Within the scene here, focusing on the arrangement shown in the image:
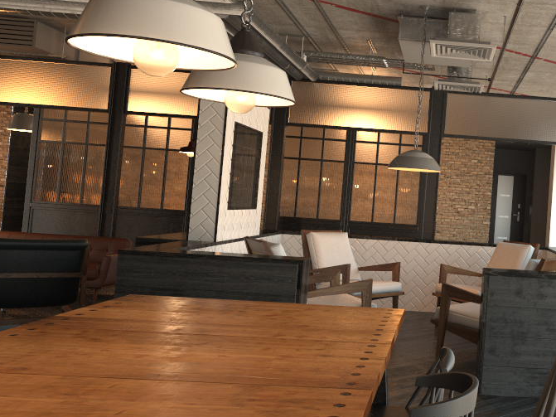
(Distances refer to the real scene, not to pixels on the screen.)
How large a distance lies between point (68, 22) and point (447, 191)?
7130mm

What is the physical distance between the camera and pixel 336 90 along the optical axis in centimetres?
892

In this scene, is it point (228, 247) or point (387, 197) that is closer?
point (228, 247)

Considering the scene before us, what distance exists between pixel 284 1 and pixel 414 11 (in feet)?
4.10

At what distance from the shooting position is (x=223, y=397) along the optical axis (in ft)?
5.48

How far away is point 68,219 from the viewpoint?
10829mm

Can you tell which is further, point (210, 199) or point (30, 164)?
point (30, 164)

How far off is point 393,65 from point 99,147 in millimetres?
4496

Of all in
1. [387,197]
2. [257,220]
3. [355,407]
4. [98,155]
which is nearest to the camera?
[355,407]

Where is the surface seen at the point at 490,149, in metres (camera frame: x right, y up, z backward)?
(4.03, 1.14, -13.03)

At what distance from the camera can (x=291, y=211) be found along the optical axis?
10131 millimetres

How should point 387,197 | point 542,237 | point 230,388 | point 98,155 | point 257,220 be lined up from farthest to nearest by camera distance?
point 542,237, point 98,155, point 387,197, point 257,220, point 230,388

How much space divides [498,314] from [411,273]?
3.53m

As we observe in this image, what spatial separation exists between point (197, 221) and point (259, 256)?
1362 mm

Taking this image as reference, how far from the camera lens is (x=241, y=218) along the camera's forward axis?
22.1 feet

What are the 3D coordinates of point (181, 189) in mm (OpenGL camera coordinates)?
(-1260, 275, -10476)

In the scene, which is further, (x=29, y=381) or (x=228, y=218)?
(x=228, y=218)

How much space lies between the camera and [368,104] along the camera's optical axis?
883 centimetres

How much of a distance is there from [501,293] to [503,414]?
2.62ft

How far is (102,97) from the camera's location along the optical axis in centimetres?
959

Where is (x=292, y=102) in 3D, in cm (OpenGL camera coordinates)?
(5, 37, -247)

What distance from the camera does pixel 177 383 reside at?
5.89ft

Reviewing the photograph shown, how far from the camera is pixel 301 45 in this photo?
878 cm
